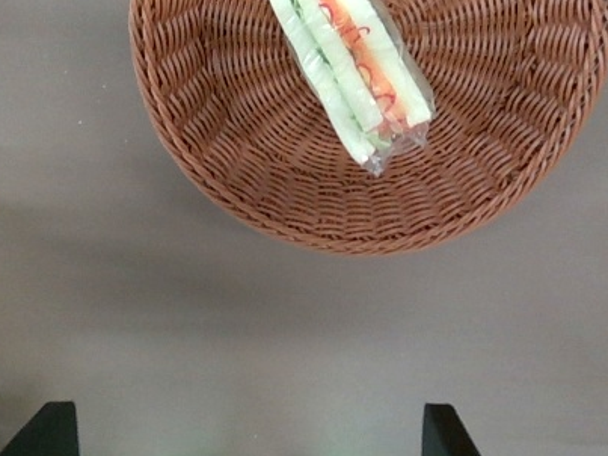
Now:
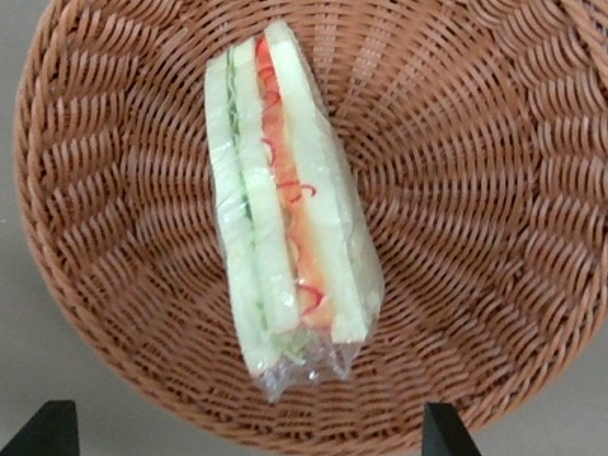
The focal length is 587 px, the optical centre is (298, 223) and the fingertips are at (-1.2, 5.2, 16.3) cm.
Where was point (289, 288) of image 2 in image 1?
[370, 96]
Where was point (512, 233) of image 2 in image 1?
[521, 35]
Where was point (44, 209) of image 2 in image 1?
[167, 109]
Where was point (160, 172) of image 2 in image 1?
[240, 64]
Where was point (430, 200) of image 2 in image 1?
[452, 25]
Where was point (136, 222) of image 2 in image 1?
[230, 110]
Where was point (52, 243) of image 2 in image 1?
[178, 135]
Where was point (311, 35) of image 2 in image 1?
out of view
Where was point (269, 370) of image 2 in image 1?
[370, 159]
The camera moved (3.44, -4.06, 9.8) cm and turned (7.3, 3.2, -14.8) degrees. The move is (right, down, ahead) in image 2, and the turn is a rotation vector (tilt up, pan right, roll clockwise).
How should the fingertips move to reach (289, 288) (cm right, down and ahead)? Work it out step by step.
Match in image 1: (370, 96)
Lens distortion: small
Without the rotation = (370, 96) rotated by (-7.3, -3.2, 14.8) degrees = (356, 190)
Disparity in y = 190 - 288 = -98 px
Pixels from centre = 190 - 223 = -33 px
Depth = (focal length · move down - pixels from centre · move ahead) / disparity = (587 · (-4.06) - (-33) · 9.8) / (-98) = (-2383.22 - (-323.4)) / (-98) = -2059.82 / (-98) = 21.0 cm
Right of the camera = (x - centre x) · depth / focal length = (289 - 298) · 21.0 / 587 = -0.3 cm
Down from the camera = (y - centre y) · depth / focal length = (288 - 223) · 21.0 / 587 = 2.3 cm
Offset = (right, down, depth) - fingertips = (-0.3, 2.3, 21.0) - (-1.2, 5.2, 16.3) = (0.9, -2.9, 4.7) cm
Between the fingers? no
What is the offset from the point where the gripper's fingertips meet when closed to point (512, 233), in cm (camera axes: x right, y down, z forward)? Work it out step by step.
Match in image 1: (521, 35)
Lens distortion: small
Without the rotation = (521, 35) rotated by (-7.3, -3.2, 14.8) degrees = (509, 172)
Disparity in y = 172 - 233 = -61 px
Pixels from centre = 172 - 223 = -51 px
Depth = (focal length · move down - pixels from centre · move ahead) / disparity = (587 · (-4.06) - (-51) · 9.8) / (-61) = (-2383.22 - (-499.8)) / (-61) = -1883.42 / (-61) = 30.9 cm
Right of the camera = (x - centre x) · depth / focal length = (512 - 298) · 30.9 / 587 = 11.3 cm
Down from the camera = (y - centre y) · depth / focal length = (233 - 223) · 30.9 / 587 = 0.5 cm
Offset = (right, down, depth) - fingertips = (11.3, 0.5, 30.9) - (-1.2, 5.2, 16.3) = (12.5, -4.7, 14.6) cm
Between the fingers? no
